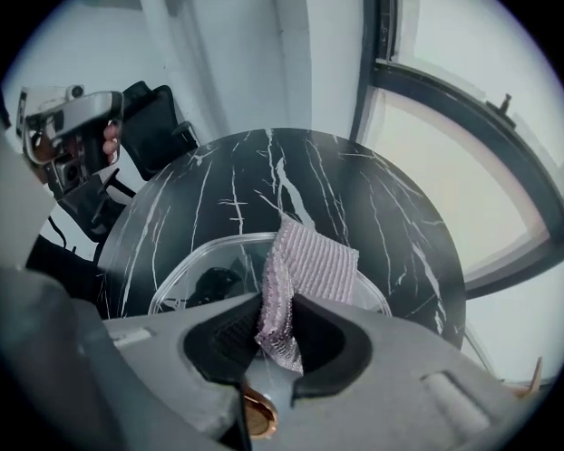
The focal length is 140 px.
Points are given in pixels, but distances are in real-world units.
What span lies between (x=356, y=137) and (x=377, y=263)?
551 mm

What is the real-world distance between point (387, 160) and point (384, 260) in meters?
0.240

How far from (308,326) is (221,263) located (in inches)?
5.13

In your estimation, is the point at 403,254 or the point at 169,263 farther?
the point at 169,263

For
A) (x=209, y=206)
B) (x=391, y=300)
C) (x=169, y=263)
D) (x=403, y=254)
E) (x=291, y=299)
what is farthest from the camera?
(x=209, y=206)

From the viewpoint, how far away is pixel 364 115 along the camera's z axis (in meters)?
0.386

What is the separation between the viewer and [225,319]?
0.197ft

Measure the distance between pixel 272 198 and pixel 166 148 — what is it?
1.090 m

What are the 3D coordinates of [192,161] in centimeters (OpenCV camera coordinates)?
(-25.4, -18.2, 32.8)

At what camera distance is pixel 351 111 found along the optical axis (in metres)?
0.391

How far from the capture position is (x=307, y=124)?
33.9cm

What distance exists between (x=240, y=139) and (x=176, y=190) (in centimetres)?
22.9

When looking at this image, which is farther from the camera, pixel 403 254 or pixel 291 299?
pixel 403 254

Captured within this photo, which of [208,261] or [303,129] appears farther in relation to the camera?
[303,129]

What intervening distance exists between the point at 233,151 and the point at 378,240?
14.42 inches

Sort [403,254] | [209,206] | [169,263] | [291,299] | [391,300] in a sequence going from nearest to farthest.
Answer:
[291,299] → [391,300] → [403,254] → [169,263] → [209,206]

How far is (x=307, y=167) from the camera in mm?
247

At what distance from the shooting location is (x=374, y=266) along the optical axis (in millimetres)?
142

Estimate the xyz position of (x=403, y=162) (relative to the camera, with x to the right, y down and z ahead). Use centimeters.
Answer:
(52.1, -27.1, 44.3)

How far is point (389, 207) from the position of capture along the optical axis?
182 mm

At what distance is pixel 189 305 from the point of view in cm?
13.9

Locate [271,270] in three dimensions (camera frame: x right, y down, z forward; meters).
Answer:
(-0.008, 0.037, 0.108)

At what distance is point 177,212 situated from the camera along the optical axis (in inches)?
8.93
